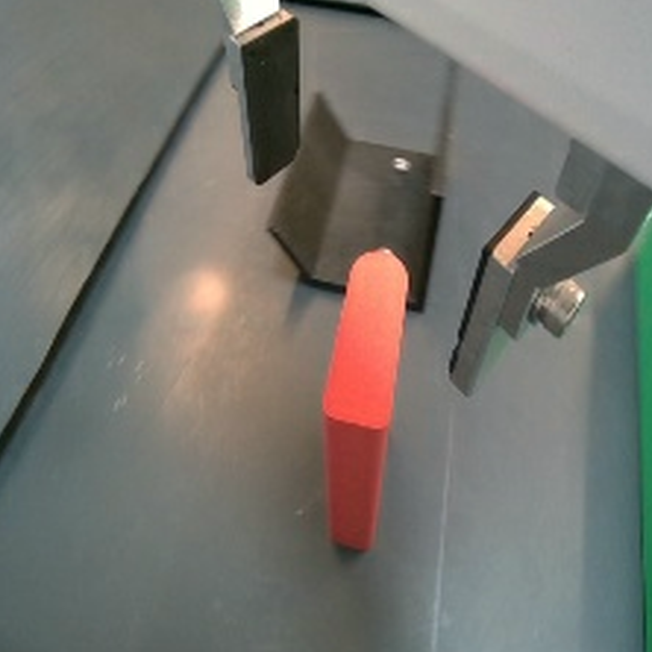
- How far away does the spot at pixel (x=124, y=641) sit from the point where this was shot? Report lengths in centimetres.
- Looks like 21.9cm.
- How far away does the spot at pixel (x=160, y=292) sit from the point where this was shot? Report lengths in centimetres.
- Looks like 32.1cm.
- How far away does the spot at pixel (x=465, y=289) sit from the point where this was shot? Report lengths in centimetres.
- Looks like 31.7cm.
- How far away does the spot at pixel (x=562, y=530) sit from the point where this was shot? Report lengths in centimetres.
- Looks like 23.9cm.
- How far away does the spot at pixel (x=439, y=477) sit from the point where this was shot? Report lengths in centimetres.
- Looks like 25.4cm.
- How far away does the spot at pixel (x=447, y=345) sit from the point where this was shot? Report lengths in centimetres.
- Looks like 29.6cm.
